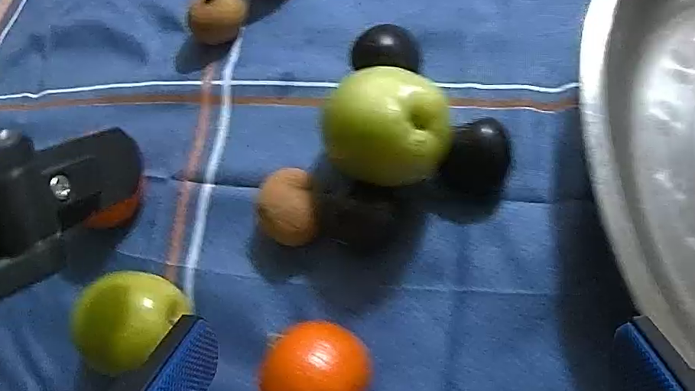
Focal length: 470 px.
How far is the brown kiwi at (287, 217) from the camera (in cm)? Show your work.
Real size ≈ 2.7 cm
Endpoints: (281, 168), (291, 247)
Apparent size = sqrt((291 - 281)^2 + (247 - 168)^2) = 80 px
Distance from the camera = focal length * real size / apparent size = 470 * 2.7 / 80 = 15.9 cm
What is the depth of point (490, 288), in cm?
15.3
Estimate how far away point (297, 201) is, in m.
0.15
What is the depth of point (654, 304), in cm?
11.7
